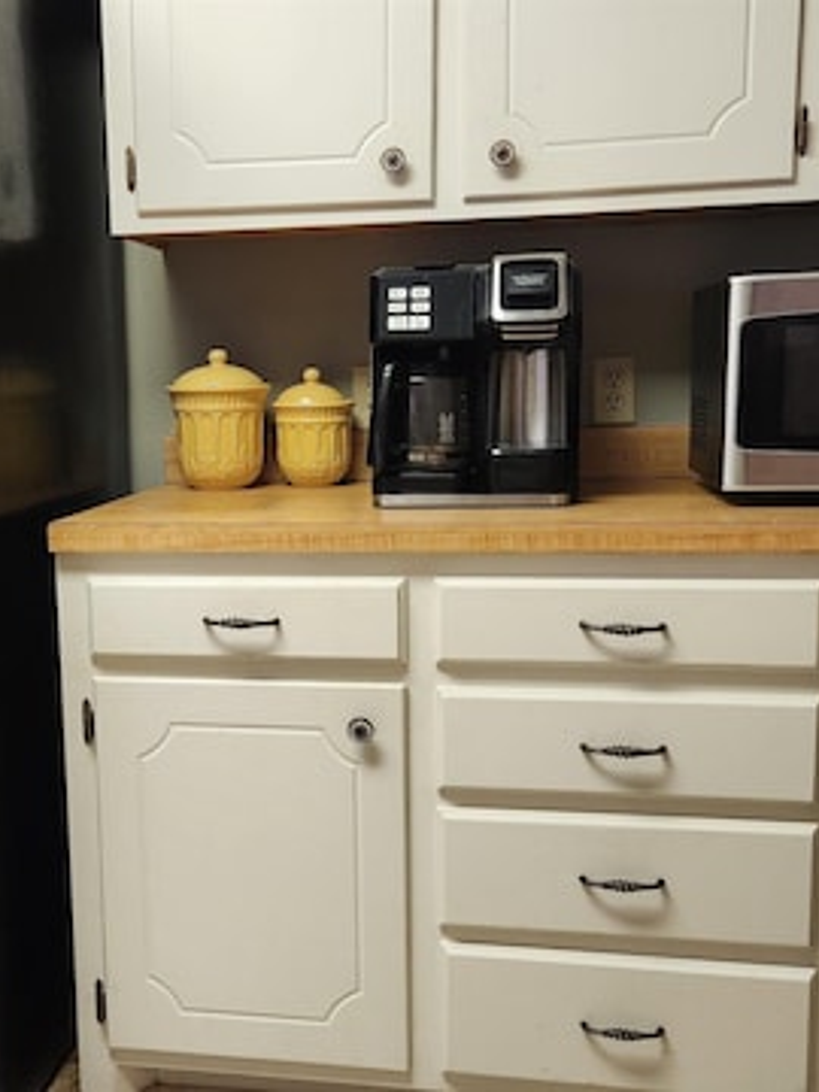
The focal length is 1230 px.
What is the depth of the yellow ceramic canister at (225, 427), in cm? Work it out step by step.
Endpoints: (219, 347), (219, 489)
True span ≈ 23.2 cm
Apparent span = 489 - 347 = 142 px
Distance from the camera = focal length × true span / apparent span = 1230 × 23.2 / 142 = 201.0 cm
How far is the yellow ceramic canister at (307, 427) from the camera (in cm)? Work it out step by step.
Endpoints: (313, 367), (313, 488)
True span ≈ 20.2 cm
Apparent span = 488 - 367 = 121 px
Distance from the camera = focal length × true span / apparent span = 1230 × 20.2 / 121 = 205.3 cm
